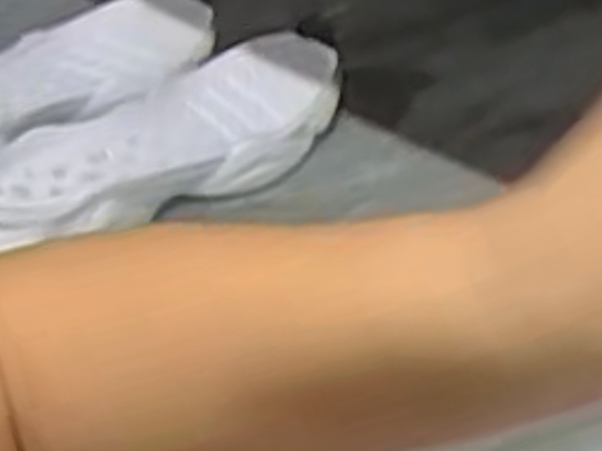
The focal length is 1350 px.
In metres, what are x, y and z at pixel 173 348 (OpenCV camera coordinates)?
(-0.032, 0.031, 0.338)

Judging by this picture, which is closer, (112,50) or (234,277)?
(234,277)

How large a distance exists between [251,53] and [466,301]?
0.65 metres

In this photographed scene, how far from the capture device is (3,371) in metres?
0.37

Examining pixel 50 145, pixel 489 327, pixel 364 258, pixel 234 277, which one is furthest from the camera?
pixel 50 145

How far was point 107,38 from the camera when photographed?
0.93 meters

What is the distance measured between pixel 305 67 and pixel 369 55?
0.09 metres

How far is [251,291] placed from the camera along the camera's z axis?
326 mm

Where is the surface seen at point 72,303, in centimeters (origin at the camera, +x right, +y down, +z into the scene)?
(-6.3, 2.1, 36.6)

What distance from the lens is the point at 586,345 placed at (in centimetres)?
24.5

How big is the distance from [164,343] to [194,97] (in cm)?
54.3

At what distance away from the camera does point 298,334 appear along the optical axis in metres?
0.31

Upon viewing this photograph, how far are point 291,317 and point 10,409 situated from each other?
3.93 inches

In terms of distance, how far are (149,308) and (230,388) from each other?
37 mm

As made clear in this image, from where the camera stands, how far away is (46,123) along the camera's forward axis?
2.691 ft

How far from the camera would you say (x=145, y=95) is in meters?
0.87

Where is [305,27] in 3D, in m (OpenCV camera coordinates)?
(0.003, -0.137, 0.932)

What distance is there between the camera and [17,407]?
1.193 ft

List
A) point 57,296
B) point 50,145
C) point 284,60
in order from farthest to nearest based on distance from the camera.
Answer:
point 284,60 → point 50,145 → point 57,296

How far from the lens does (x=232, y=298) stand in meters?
0.33

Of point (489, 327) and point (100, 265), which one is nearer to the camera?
point (489, 327)

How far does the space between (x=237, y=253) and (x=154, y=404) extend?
4.4 centimetres

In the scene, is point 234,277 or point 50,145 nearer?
point 234,277
